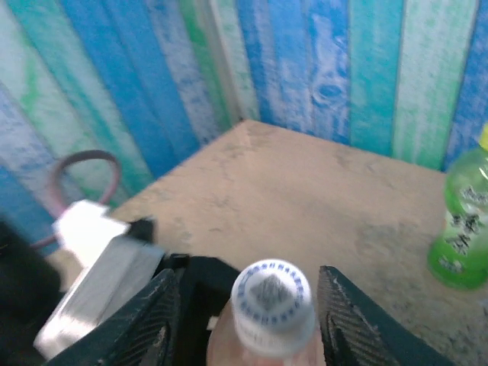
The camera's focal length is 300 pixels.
If this photo were mirrored by mistake, on which side of the white cap near (271, 301) would the green bottle near (458, 255) appear, right or left? Left.
If the arm was aimed at the green bottle near (458, 255) but stopped at the white cap near (271, 301), on which side of its target did it miss, left or right? Left.
A gripper starting at the camera moves straight at a fixed speed. Which of the white cap near (271, 301) or the green bottle near (458, 255) takes less time to reach? The white cap.
For the white cap near (271, 301) and the green bottle near (458, 255) to be equally far from the camera by moving only the white cap near (271, 301), should the white cap near (271, 301) go away from the camera or toward the camera? Away from the camera.
